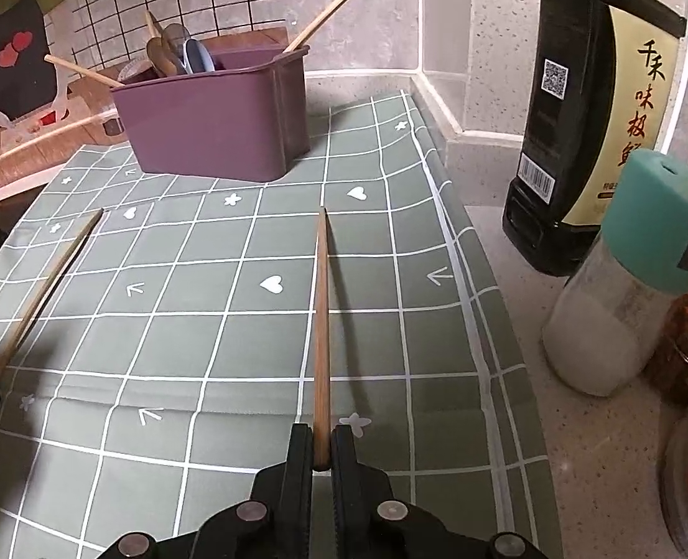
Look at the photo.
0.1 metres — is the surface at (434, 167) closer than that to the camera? no
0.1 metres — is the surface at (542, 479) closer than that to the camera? no
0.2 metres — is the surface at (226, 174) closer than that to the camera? no
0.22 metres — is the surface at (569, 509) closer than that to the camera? yes
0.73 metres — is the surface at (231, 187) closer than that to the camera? yes
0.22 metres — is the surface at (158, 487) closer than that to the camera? yes
